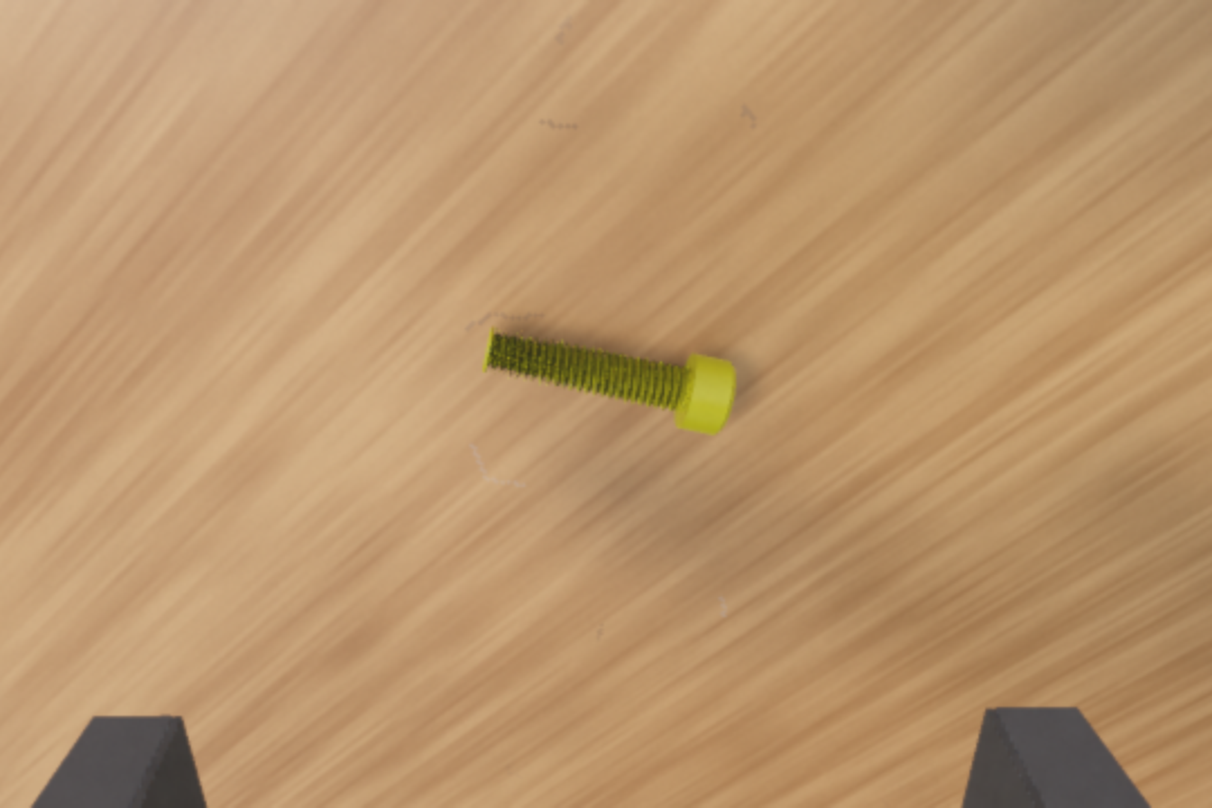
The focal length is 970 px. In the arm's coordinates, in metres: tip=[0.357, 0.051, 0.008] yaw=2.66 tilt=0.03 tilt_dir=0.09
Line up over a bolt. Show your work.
Bolt: pixel (625, 378)
Going straight down, the gripper lands at: (587, 399)
Gap right in the picture ≈ 0.007 m
Gap up in the picture ≈ 0.009 m
Picture right, in the arm's axes = (cos(yaw), sin(yaw)) = (cos(2.66), sin(2.66)) = (-0.886, 0.463)
Picture up, in the arm's axes = (-sin(yaw), cos(yaw)) = (-0.463, -0.886)
Move = gap right × picture right + gap up × picture up = 0.007 × (-0.886, 0.463) + 0.009 × (-0.463, -0.886) = (-0.010, -0.005) m
Goal = tip + move = (0.357, 0.051) + (-0.010, -0.005) = (0.347, 0.046) m
Length of the move = √((-0.010)² + (-0.005)²) = 0.011 m
Lined up before the move (within 0.02 m)? 0.011 < 0.02, so yes
